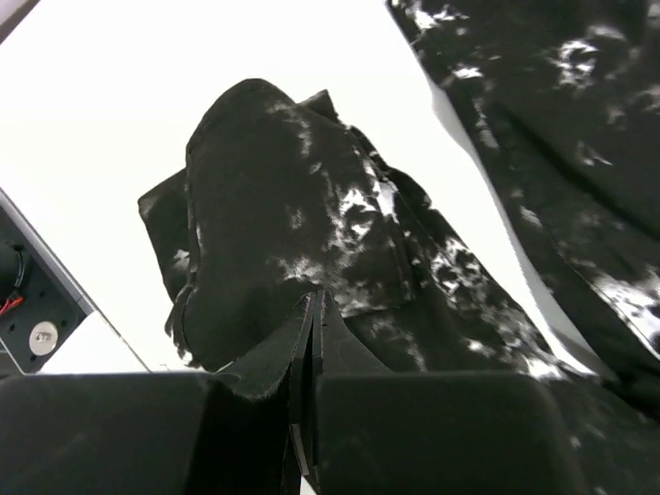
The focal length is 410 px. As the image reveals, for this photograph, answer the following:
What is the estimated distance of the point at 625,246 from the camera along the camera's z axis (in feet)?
0.86

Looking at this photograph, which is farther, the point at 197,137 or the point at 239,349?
the point at 197,137

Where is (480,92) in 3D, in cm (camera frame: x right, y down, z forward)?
(10.7, -11.4, 29.2)

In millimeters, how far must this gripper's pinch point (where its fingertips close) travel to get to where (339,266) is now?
88

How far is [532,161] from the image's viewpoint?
0.28m

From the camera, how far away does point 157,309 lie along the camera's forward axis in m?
0.34

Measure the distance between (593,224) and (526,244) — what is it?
46 mm

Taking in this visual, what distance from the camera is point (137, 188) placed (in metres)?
0.38

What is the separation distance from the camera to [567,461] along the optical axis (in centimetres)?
3.0

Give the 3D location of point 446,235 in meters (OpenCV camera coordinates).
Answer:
(0.082, -0.011, 0.293)

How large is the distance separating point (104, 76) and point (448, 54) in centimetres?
35.0

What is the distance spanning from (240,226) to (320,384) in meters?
0.23

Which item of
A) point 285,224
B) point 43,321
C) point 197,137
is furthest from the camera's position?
point 43,321

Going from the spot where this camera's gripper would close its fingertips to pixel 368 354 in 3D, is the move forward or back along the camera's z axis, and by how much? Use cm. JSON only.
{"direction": "back", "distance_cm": 5.8}

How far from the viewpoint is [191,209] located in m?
0.30

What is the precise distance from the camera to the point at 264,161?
26.3cm

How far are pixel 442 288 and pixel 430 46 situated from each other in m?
0.20

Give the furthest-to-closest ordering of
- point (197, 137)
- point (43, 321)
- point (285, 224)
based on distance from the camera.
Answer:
1. point (43, 321)
2. point (197, 137)
3. point (285, 224)

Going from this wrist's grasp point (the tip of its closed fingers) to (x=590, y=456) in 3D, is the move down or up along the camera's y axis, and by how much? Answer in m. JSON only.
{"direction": "down", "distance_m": 0.078}

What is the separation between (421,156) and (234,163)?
143 mm

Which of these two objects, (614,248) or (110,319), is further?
(110,319)

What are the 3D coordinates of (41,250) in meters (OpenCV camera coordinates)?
(-0.279, 0.000, 0.387)

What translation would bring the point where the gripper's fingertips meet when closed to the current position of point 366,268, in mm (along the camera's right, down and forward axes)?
(25, -9, 88)

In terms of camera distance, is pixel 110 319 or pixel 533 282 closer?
pixel 533 282

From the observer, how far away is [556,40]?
0.29 metres

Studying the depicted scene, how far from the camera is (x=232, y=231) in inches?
9.99

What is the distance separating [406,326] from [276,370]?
0.18 meters
